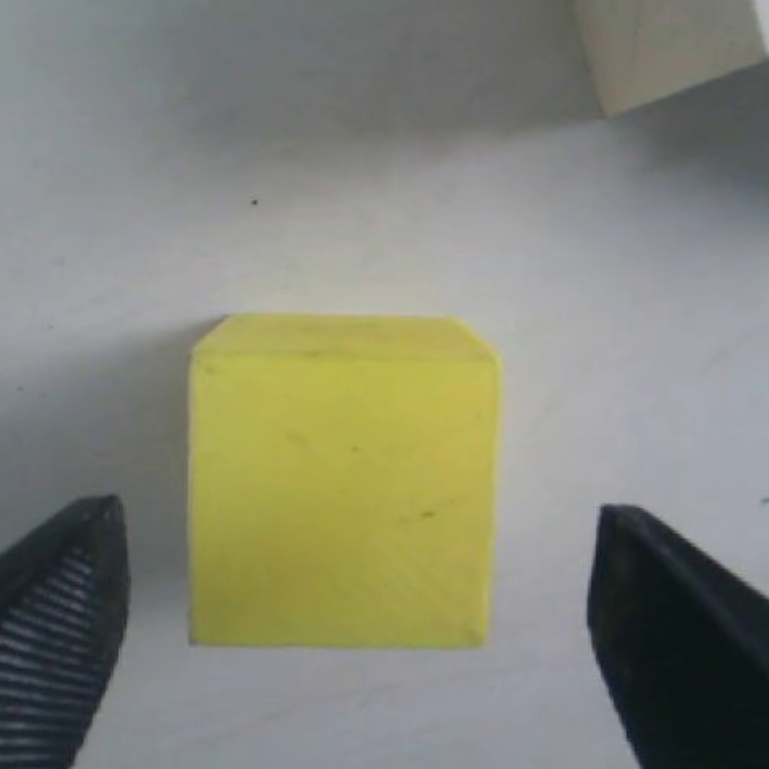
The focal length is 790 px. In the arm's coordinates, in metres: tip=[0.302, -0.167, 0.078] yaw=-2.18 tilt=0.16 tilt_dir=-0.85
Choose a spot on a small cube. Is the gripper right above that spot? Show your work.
Small cube: pixel (346, 431)
Where the gripper would land: (363, 502)
Offset right in the image ≈ -0.003 m
Offset up in the image ≈ 0.014 m
Image right, in the arm's axes = (cos(yaw), sin(yaw)) = (cos(-2.18), sin(-2.18)) = (-0.572, -0.820)
Image up, in the arm's axes = (-sin(yaw), cos(yaw)) = (0.820, -0.572)
Move = offset right × image right + offset up × image up = -0.003 × (-0.572, -0.820) + 0.014 × (0.820, -0.572) = (0.013, -0.006) m
Goal = tip + move = (0.302, -0.167) + (0.013, -0.006) = (0.315, -0.173) m
Distance to move = √(0.013² + (-0.006)²) = 0.014 m
Lined up (within 0.02 m)? 0.014 < 0.02, so yes
